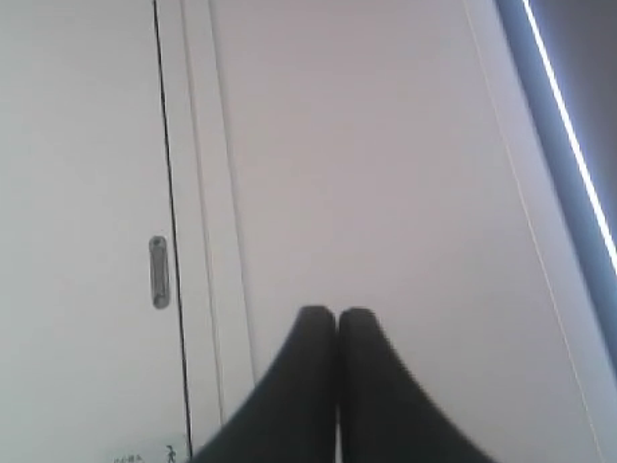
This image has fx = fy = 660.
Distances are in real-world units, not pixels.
direct distance point 319,395–point 289,399: 4 millimeters
depth of point 289,399: 88 millimeters
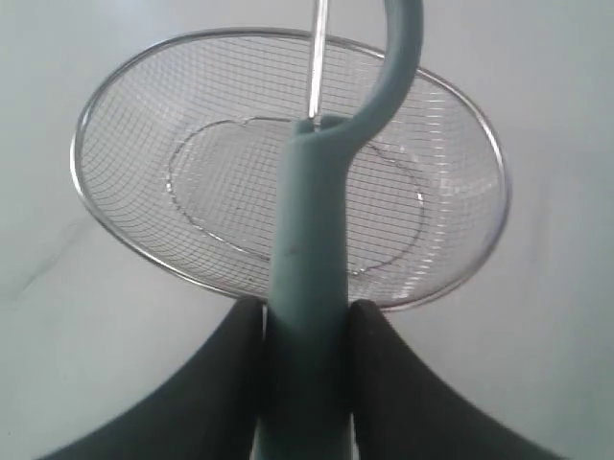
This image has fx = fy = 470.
direct distance point 147,231–the peeler seen at 309,260: 268 millimeters
depth of point 78,203: 402 millimeters
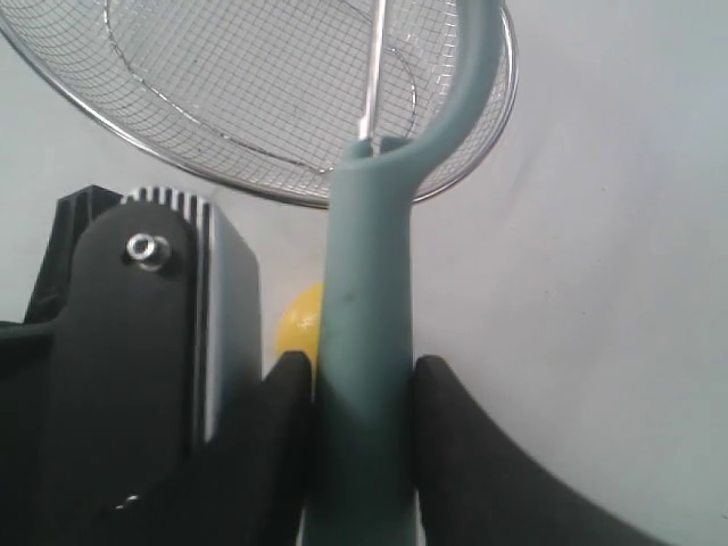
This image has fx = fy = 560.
direct distance point 175,304–the slim pale teal-green plastic peeler seen at 363,263: 36 millimeters
depth of the slim pale teal-green plastic peeler seen at 363,263: 110 millimeters
